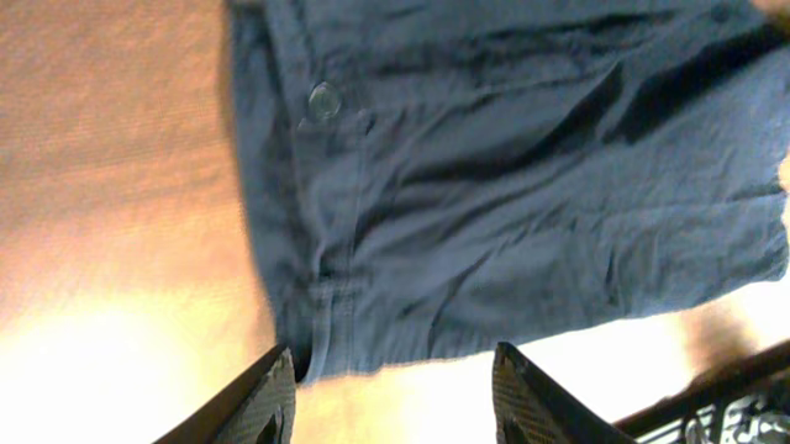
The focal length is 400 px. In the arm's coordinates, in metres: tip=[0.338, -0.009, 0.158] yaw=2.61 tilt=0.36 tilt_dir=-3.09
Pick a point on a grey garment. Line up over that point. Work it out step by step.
Grey garment: at (511, 153)
Going straight down, the gripper lands at: (314, 211)
Error right in the picture ≈ 0.136 m
Error up in the picture ≈ 0.033 m
Picture right, in the arm's axes = (cos(yaw), sin(yaw)) = (cos(2.61), sin(2.61)) = (-0.862, 0.507)
Picture up, in the arm's axes = (-sin(yaw), cos(yaw)) = (-0.507, -0.862)
Move = error right × picture right + error up × picture up = 0.136 × (-0.862, 0.507) + 0.033 × (-0.507, -0.862) = (-0.134, 0.041) m
Goal = tip + move = (0.338, -0.009) + (-0.134, 0.041) = (0.204, 0.032) m
Distance to move = √((-0.134)² + 0.041²) = 0.140 m
Already lined up (within 0.02 m)? 0.140 ≥ 0.02, so no
